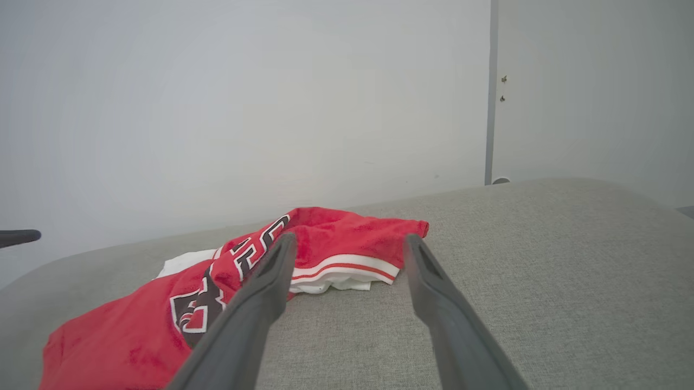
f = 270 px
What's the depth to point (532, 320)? about 19.4 cm
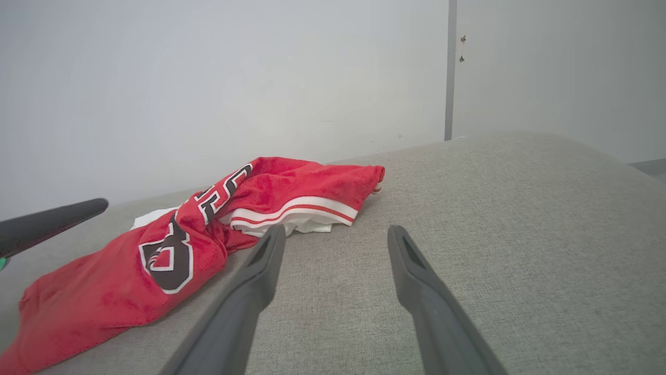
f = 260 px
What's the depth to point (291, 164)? about 27.5 cm
